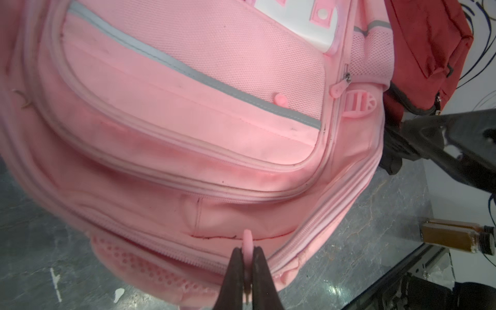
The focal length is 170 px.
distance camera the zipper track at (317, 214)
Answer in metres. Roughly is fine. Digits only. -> 0.15
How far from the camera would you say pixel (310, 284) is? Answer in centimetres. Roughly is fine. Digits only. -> 26
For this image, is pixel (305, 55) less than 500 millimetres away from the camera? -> Yes
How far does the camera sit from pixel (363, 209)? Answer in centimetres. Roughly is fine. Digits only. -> 34
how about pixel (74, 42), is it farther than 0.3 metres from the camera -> No
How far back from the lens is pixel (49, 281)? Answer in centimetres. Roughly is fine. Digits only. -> 13
